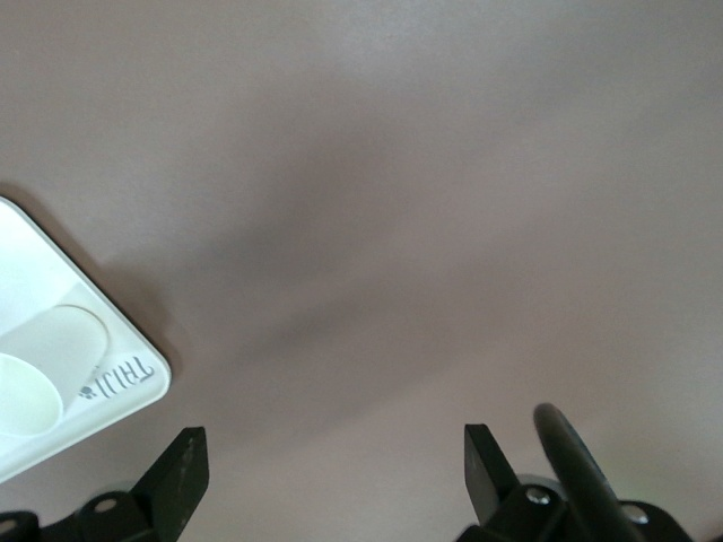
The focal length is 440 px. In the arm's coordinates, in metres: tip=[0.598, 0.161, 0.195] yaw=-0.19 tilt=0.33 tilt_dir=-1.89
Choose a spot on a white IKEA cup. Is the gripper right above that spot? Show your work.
White IKEA cup: pixel (51, 355)
Going straight down, the gripper lands at: (357, 241)
Gap right in the image: about -0.220 m
Gap up in the image: about -0.062 m
Image right, in the arm's axes = (cos(yaw), sin(yaw)) = (cos(-0.19), sin(-0.19)) = (0.982, -0.189)
Image up, in the arm's axes = (-sin(yaw), cos(yaw)) = (0.189, 0.982)
Move = gap right * image right + gap up * image up = -0.220 * (0.982, -0.189) + (-0.062) * (0.189, 0.982) = (-0.228, -0.019) m
Goal = tip + move = (0.598, 0.161) + (-0.228, -0.019) = (0.370, 0.142) m
Distance to move = sqrt((-0.228)^2 + (-0.019)^2) = 0.229 m
Lined up (within 0.02 m)? 0.229 >= 0.02, so no
